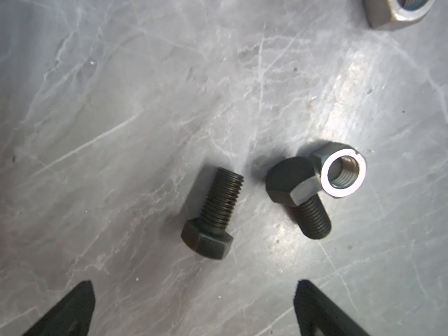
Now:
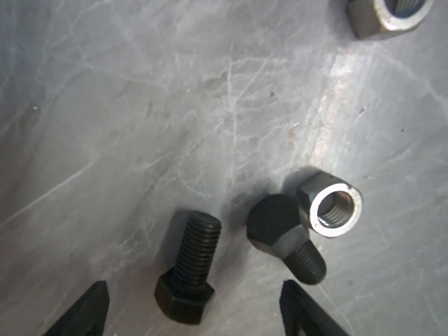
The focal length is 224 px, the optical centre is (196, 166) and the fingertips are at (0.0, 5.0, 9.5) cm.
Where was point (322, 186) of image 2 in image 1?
[333, 150]
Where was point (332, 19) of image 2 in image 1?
[350, 9]
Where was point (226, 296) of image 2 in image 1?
[240, 250]
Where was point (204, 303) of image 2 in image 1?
[225, 243]
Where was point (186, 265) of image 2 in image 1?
[212, 209]
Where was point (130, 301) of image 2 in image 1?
[154, 247]
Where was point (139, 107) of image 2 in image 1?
[181, 70]
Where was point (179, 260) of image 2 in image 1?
[206, 206]
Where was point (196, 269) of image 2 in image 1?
[221, 213]
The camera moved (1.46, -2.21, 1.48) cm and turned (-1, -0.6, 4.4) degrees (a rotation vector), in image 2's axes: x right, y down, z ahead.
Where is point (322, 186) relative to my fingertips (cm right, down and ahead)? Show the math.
Same point in image 1: (333, 150)
Lens distortion: small
With the camera's turn undone = (333, 150) rotated by (1, 0.6, -4.4) degrees = (335, 135)
Disparity in y = 135 − 186 = -51 px
Pixels from centre = 135 − 166 = -31 px
Depth = (focal length × move down − pixels from centre × move ahead) / disparity = (224 × (-2.21) − (-31) × 1.48) / (-51) = (-495.04 − (-45.88)) / (-51) = -449.16 / (-51) = 8.8 cm
Right of the camera = (x − centre x) × depth / focal length = (322 − 196) × 8.8 / 224 = 5.0 cm
Down from the camera = (y − centre y) × depth / focal length = (186 − 166) × 8.8 / 224 = 0.8 cm
Offset = (right, down, depth) − fingertips = (5.0, 0.8, 8.8) − (0.0, 5.0, 9.5) = (5.0, -4.2, -0.7) cm
Would closing now pinch that exact spot? no
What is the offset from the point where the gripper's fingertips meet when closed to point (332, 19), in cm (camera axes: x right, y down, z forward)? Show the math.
Same point in image 1: (350, 9)
Lens distortion: small, but non-square pixels can throw off triangulation
Depth by eye ≈ 9.0 cm
Right of the camera ≈ 5.5 cm
Down from the camera ≈ -5.5 cm
Offset = (right, down, depth) − fingertips = (5.5, -5.5, 9.0) − (0.0, 5.0, 9.5) = (5.5, -10.5, -0.5) cm
Would closing now pinch that exact spot? no
